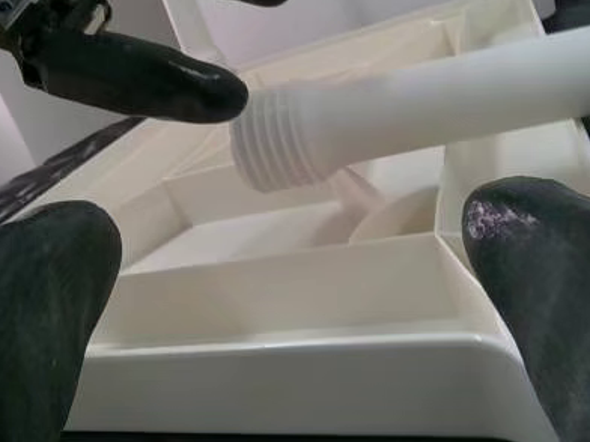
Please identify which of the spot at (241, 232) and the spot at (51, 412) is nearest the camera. spot at (51, 412)
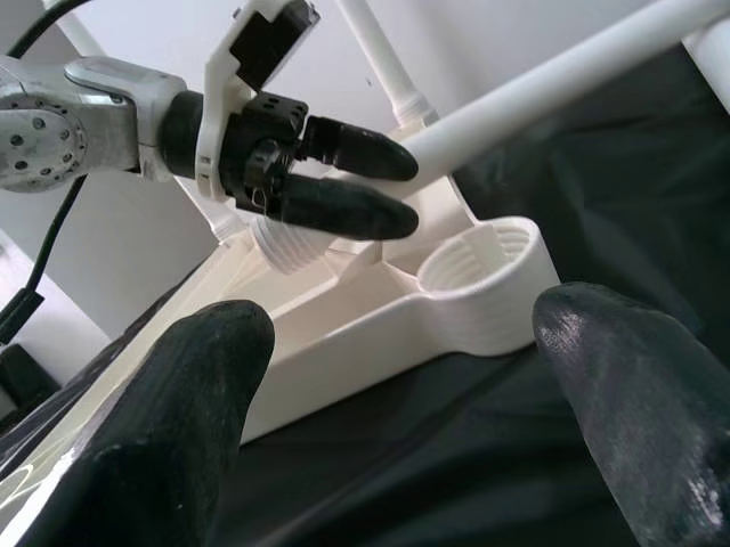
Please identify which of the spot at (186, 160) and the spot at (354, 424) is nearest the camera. spot at (354, 424)
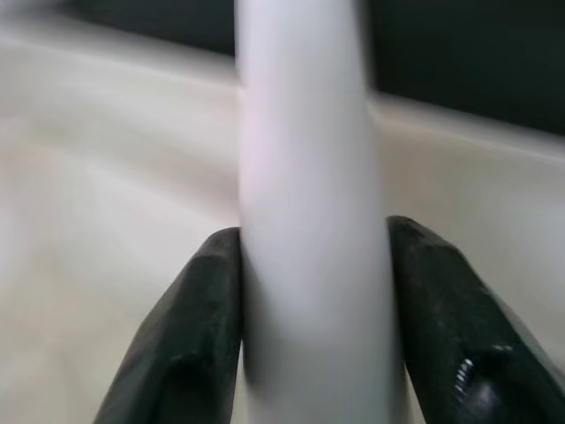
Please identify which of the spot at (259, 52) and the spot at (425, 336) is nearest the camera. spot at (425, 336)
